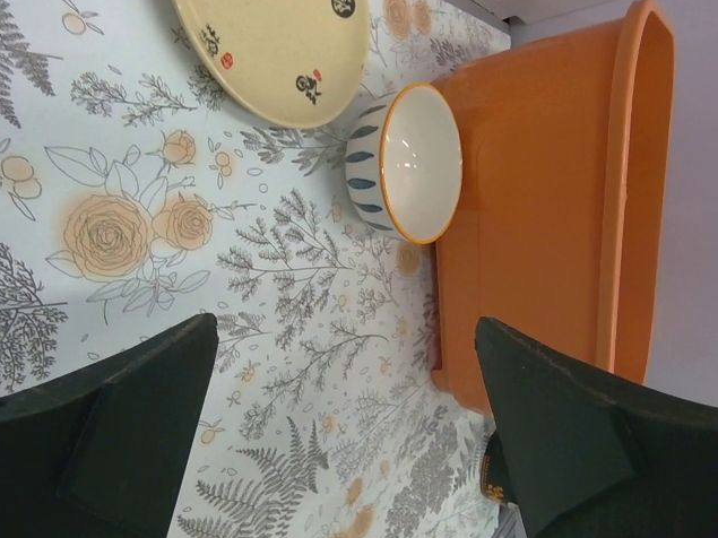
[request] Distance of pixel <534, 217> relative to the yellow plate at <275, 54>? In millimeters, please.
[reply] ~217 millimeters
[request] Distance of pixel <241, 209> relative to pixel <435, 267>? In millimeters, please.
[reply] ~242 millimeters
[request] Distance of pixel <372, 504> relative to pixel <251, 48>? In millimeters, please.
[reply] ~378 millimeters
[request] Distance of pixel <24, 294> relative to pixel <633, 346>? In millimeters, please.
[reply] ~603 millimeters
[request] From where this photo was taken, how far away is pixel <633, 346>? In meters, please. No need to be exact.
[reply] That's 0.54 meters.
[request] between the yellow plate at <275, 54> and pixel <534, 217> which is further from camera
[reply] Pixel <534, 217> lies farther out.
